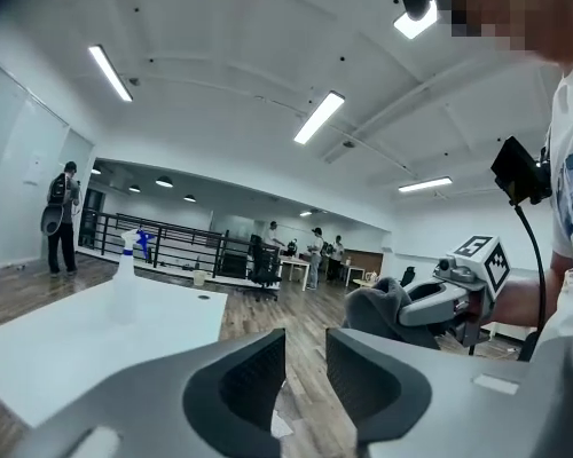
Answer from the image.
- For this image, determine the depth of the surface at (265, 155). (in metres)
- ~3.7 meters
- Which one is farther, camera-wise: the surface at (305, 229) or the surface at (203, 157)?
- the surface at (305, 229)
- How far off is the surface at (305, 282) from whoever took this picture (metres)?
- ~4.2 meters
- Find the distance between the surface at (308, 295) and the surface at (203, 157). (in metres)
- ~3.8 meters
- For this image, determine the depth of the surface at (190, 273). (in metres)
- ~3.4 meters
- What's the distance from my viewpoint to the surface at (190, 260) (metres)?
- ~3.9 meters
